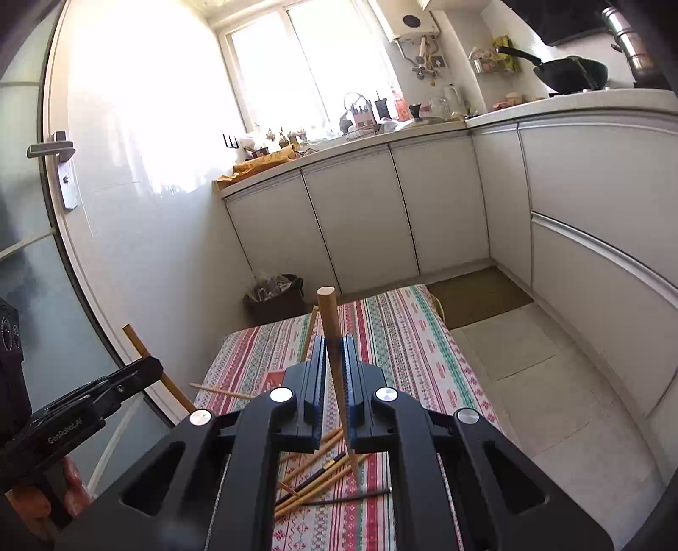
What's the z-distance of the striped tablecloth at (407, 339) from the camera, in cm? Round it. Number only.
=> 53
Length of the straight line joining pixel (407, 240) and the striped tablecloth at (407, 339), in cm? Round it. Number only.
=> 72
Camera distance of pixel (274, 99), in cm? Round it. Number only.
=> 148
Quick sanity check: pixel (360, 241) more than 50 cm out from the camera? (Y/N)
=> Y
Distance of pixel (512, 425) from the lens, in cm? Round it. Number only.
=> 50
